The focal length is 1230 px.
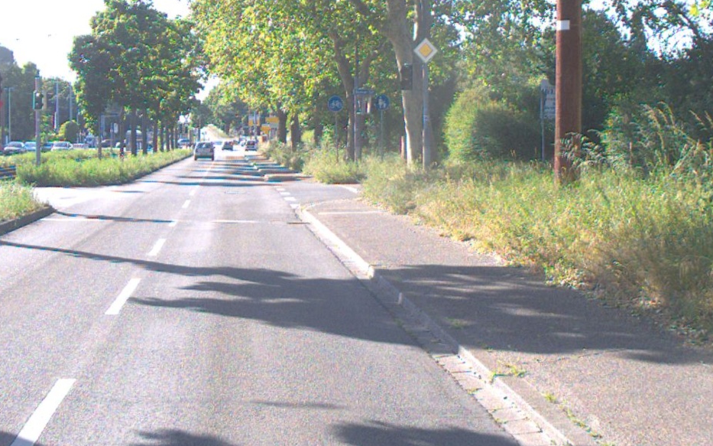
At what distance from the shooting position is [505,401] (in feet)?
24.6

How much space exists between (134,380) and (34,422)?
4.12 feet

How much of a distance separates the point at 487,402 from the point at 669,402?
103 cm

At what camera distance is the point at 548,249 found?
1366 cm

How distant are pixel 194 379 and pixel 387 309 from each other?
3.75 metres

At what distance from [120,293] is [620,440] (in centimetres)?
708

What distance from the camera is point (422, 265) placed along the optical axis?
1450 centimetres

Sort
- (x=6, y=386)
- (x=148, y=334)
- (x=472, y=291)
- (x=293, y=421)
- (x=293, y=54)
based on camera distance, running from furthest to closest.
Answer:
(x=293, y=54) → (x=472, y=291) → (x=148, y=334) → (x=6, y=386) → (x=293, y=421)

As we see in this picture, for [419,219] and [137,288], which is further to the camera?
[419,219]

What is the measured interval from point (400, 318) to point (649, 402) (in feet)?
13.4

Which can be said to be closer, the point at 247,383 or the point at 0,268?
the point at 247,383

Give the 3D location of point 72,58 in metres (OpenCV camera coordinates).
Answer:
(-11.38, -6.24, 48.45)

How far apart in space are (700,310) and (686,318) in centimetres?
35

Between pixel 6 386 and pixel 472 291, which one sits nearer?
pixel 6 386

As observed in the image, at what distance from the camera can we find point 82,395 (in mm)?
7521

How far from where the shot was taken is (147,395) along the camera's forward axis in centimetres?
739

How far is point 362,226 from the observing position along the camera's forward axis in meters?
20.6

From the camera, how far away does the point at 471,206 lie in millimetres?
19135

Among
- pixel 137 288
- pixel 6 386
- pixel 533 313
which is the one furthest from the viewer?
pixel 137 288

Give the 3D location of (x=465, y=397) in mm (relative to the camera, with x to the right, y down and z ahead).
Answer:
(653, 994, 7606)

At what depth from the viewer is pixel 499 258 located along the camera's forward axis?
15110 millimetres

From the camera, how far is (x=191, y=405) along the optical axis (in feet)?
23.4

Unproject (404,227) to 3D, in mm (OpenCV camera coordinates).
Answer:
(765, 64, 20168)
